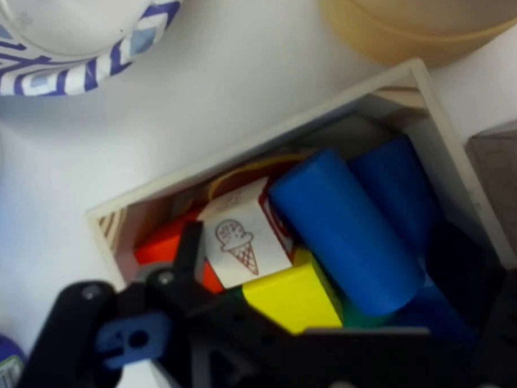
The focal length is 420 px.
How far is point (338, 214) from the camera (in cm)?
14.6
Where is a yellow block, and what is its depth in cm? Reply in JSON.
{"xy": [293, 297], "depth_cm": 15.2}
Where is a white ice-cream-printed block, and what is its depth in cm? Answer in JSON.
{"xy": [248, 241], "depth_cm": 15.1}
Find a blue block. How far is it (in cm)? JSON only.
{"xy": [321, 200], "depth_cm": 14.6}
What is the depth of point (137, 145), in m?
0.217
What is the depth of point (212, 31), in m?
0.208
